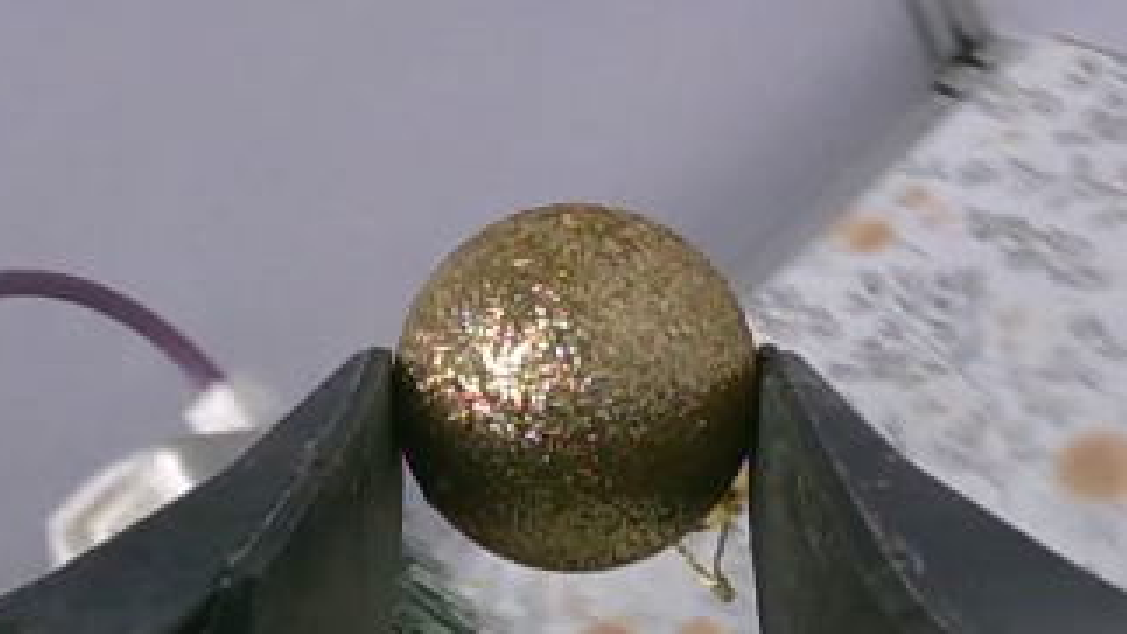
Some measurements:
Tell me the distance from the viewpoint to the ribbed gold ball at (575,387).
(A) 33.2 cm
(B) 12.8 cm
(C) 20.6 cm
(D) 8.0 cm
B
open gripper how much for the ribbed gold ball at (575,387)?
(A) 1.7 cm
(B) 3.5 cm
B
